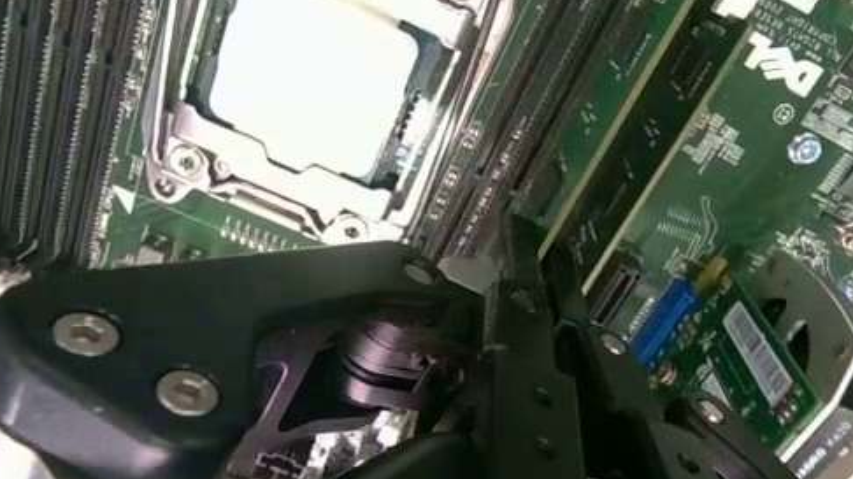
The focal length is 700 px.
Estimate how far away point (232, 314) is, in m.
0.088
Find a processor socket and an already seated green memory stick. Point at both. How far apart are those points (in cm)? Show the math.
Processor socket: pixel (311, 53), depth ≈ 16.4 cm
Already seated green memory stick: pixel (618, 107), depth ≈ 15.5 cm
Difference in the image plane ≈ 7.2 cm
Depth difference = 16.4 - 15.5 = 0.9 cm
Total distance = sqrt(difference in the image plane^2 + depth difference^2) = sqrt(7.2^2 + 0.9^2) = 7.3 cm
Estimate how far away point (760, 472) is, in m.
0.111
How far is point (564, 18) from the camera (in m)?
0.164
